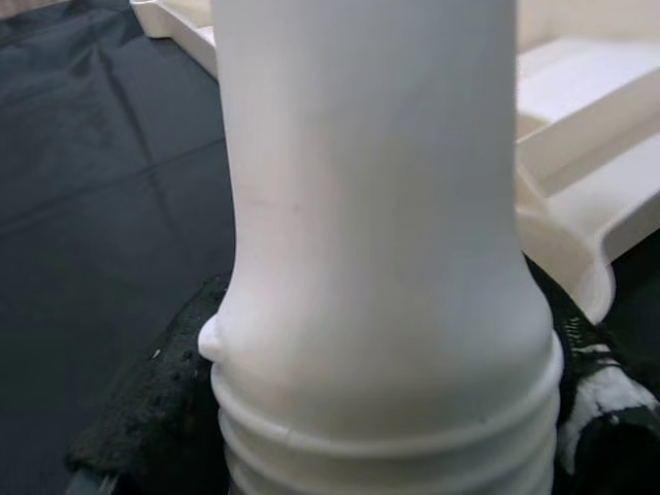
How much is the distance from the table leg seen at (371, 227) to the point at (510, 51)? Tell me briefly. Going straight from the table leg seen at (371, 227) to the point at (510, 51) covers 3.4 centimetres.
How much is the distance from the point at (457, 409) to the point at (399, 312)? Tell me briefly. Going straight from the point at (457, 409) to the point at (399, 312) covers 1.4 centimetres.
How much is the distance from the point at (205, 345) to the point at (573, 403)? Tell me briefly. Going straight from the point at (205, 345) to the point at (573, 403) covers 5.3 centimetres.
